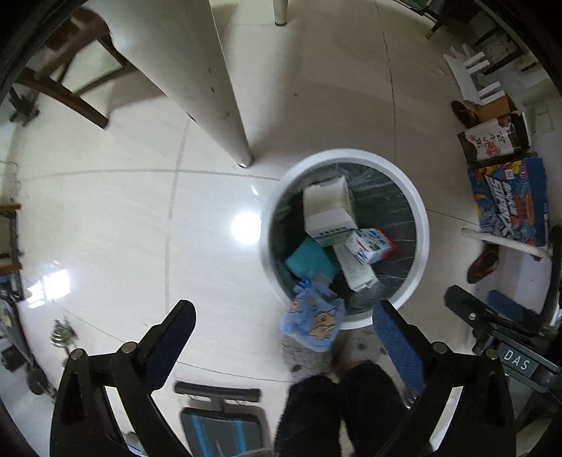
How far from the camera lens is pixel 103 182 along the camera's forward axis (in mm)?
519

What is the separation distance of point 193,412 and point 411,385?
78.7 cm

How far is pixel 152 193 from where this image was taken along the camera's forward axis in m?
0.529

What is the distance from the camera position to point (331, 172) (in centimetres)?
31.8

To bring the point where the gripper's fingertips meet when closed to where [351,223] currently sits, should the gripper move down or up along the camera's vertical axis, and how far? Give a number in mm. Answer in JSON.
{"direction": "up", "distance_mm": 59}

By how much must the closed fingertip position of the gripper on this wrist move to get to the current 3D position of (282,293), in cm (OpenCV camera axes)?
(0.1, 3.6, 14.7)

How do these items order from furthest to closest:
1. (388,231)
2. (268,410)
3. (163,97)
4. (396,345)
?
(268,410) > (163,97) > (388,231) > (396,345)

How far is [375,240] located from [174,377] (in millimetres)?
776

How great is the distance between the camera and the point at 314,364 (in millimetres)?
482

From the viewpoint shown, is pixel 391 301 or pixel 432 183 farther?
pixel 432 183

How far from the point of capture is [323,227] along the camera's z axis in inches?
13.07

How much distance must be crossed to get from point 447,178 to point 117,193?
107.7 cm

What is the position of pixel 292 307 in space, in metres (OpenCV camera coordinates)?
(0.013, 0.090, 0.276)

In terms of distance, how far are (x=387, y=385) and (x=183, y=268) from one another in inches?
23.94

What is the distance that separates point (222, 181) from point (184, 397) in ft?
2.535

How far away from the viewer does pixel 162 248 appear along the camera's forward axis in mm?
544

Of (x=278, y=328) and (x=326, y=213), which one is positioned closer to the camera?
(x=326, y=213)

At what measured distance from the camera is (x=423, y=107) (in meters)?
0.519

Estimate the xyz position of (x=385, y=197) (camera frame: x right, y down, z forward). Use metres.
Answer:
(0.172, -0.069, 0.326)

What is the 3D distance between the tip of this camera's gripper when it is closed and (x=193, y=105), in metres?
0.199

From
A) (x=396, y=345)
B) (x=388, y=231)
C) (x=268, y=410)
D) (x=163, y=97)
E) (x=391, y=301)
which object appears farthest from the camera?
(x=268, y=410)

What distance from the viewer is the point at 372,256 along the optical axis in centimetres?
31.8

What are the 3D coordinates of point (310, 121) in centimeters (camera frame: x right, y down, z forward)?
(7.6, -31.8, 52.2)

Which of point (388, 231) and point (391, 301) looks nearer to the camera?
point (391, 301)

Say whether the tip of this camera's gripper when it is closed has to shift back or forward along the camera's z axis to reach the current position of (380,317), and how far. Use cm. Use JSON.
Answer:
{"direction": "back", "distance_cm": 2.7}

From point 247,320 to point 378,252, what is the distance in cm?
40.8

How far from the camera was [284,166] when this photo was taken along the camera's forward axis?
0.532 m
